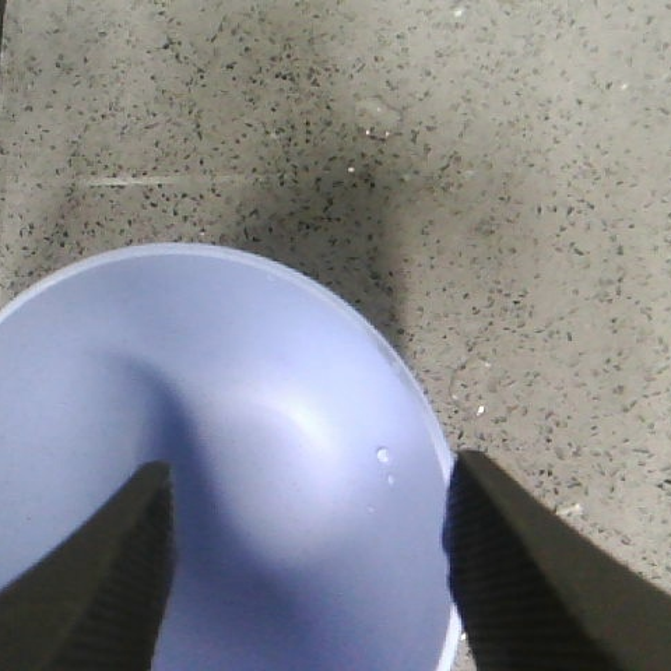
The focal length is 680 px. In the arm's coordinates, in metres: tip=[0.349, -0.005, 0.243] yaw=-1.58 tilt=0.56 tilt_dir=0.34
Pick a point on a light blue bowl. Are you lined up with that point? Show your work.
Light blue bowl: pixel (200, 357)
Going straight down, the gripper lands at: (385, 472)
Offset right in the picture ~ -0.057 m
Offset up in the picture ~ 0.038 m
Picture right, in the arm's axes = (cos(yaw), sin(yaw)) = (cos(-1.58), sin(-1.58)) = (-0.009, -1.000)
Picture up, in the arm's axes = (-sin(yaw), cos(yaw)) = (1.000, -0.009)
Move = offset right * picture right + offset up * picture up = -0.057 * (-0.009, -1.000) + 0.038 * (1.000, -0.009) = (0.039, 0.057) m
Goal = tip + move = (0.349, -0.005) + (0.039, 0.057) = (0.388, 0.052) m
Distance to move = sqrt(0.039**2 + 0.057**2) = 0.069 m
Lined up (within 0.02 m)? 0.069 >= 0.02, so no
